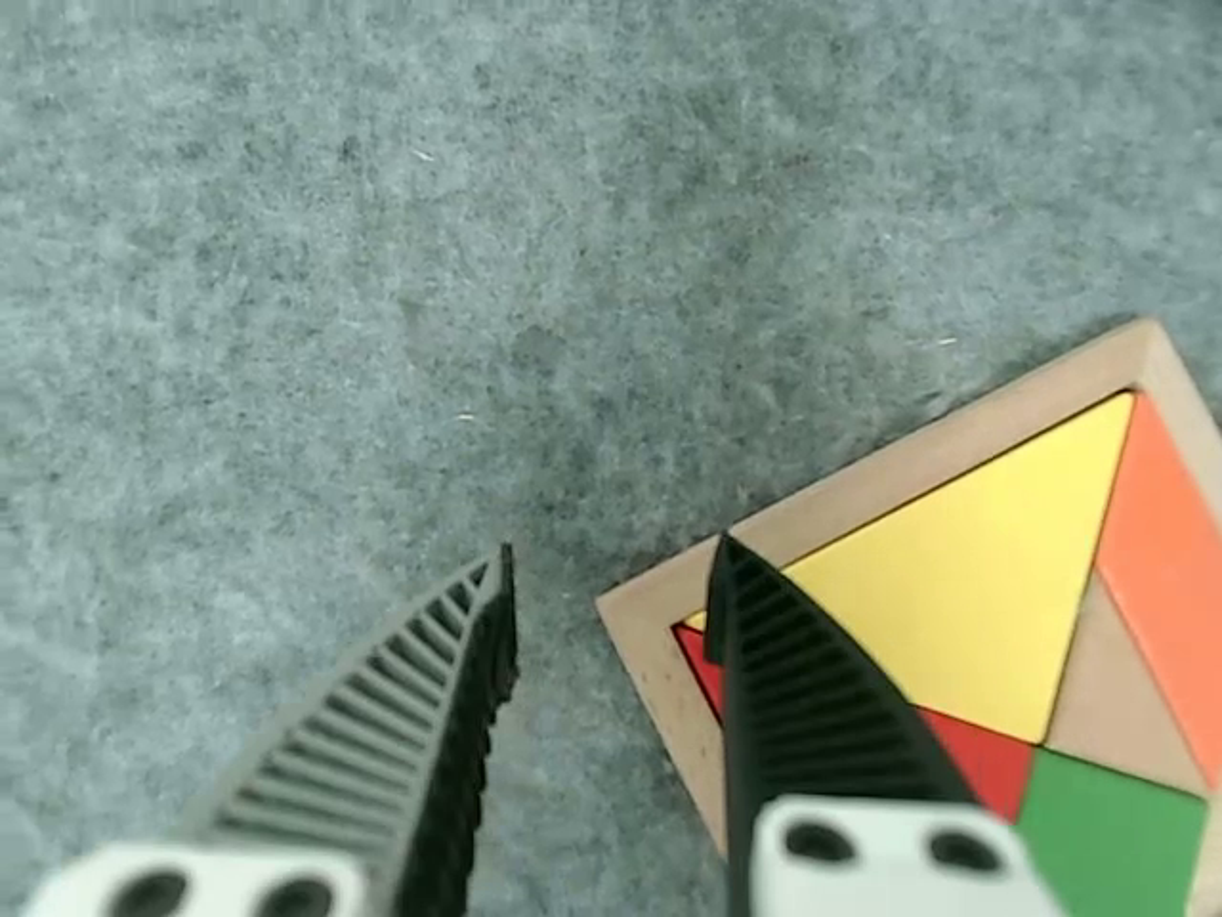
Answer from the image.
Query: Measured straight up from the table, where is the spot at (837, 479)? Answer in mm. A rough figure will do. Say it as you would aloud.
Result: Zero millimetres.
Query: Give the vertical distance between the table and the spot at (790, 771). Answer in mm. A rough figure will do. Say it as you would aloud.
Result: Sixty-two millimetres.
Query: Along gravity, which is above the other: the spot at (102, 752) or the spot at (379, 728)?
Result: The spot at (379, 728).
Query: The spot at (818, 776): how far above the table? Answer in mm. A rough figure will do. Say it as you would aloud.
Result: Sixty-four millimetres.
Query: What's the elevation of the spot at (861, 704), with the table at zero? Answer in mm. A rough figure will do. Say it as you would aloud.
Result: Fifty-six millimetres.
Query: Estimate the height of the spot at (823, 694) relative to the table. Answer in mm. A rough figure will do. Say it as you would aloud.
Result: Fifty-four millimetres.
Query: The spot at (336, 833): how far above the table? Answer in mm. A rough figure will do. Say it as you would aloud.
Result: Sixty-six millimetres.
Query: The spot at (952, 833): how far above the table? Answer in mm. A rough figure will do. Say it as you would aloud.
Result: Seventy-three millimetres.
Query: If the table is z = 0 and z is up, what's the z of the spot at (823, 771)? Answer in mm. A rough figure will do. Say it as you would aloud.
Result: Sixty-three millimetres.
